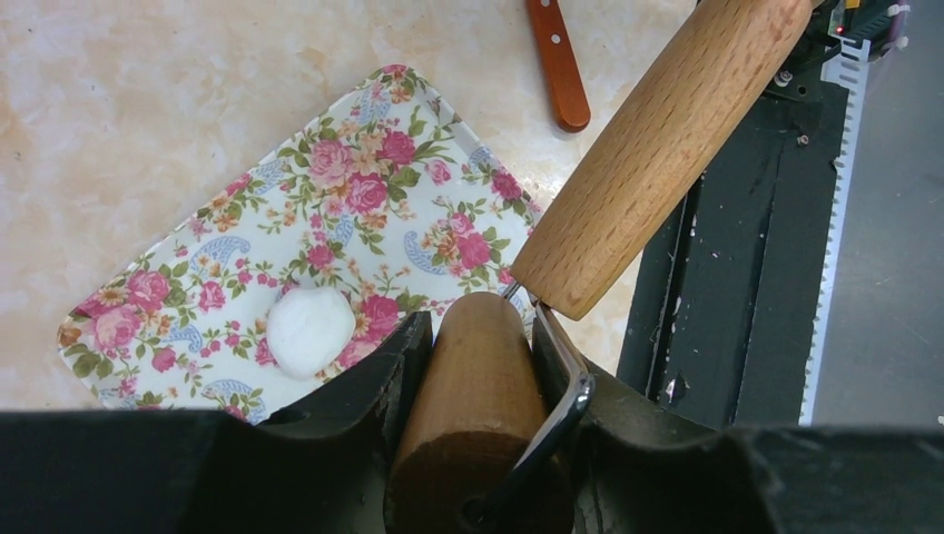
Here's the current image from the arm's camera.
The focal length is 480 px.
To bring the rolling pin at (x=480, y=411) to the wooden roller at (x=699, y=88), should the robot move it toward the left or the right side of the image?
(1) right
(2) left
1
Compared with 2.7 centimetres, is the white dough wider?
(1) No
(2) Yes
2
The rolling pin is the goal; which way does the white dough move relative to the camera: farther or closer?
(1) farther
(2) closer
2
When the wooden roller is moved to the white dough, does it go right or left in the photo?
(1) left
(2) right
1
In the image, to move the wooden roller to the rolling pin, is the direction down or up?
(1) up
(2) down
2
